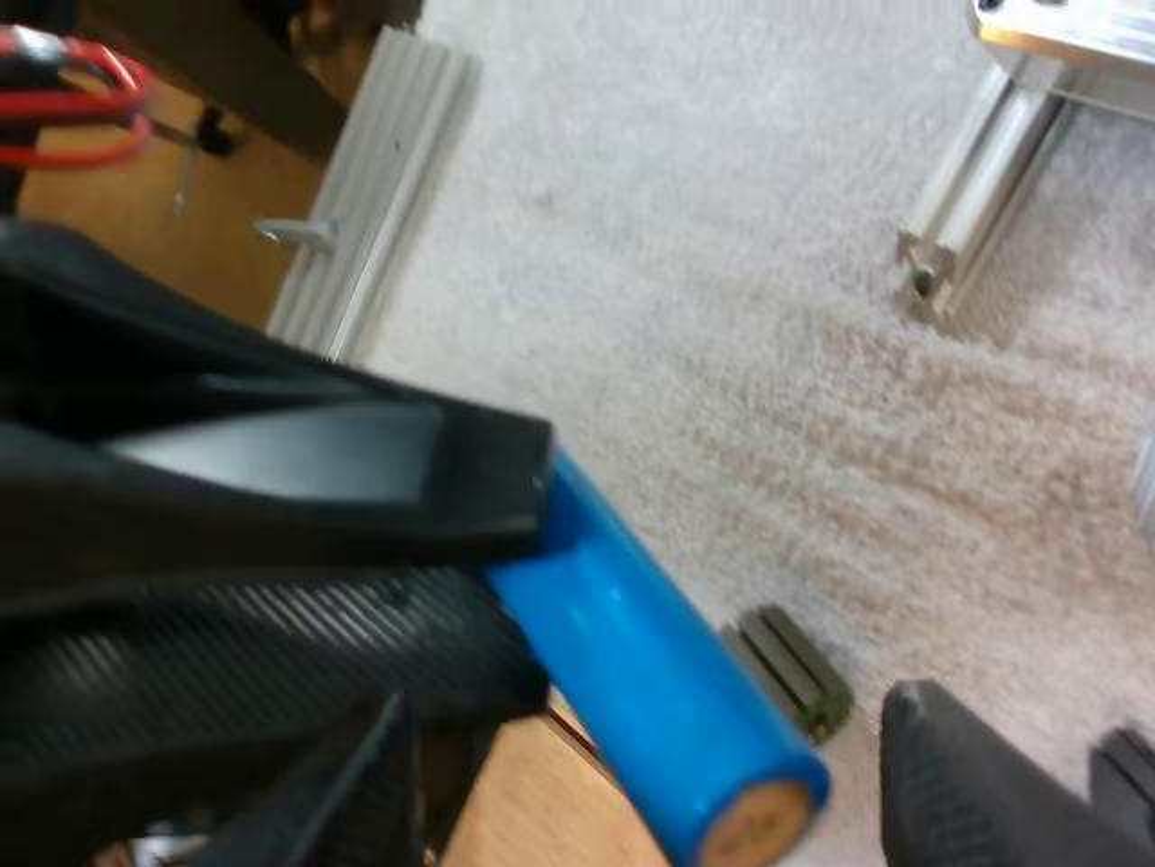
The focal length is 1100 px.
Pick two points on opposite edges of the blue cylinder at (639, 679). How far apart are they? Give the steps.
True span ≈ 1.7 cm
Endpoints: (586, 725), (707, 624)
Span in pixels = √((707 − 586)² + (725 − 624)²) = 158 px
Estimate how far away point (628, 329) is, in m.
0.49
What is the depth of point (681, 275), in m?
0.48
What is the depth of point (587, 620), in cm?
12.2
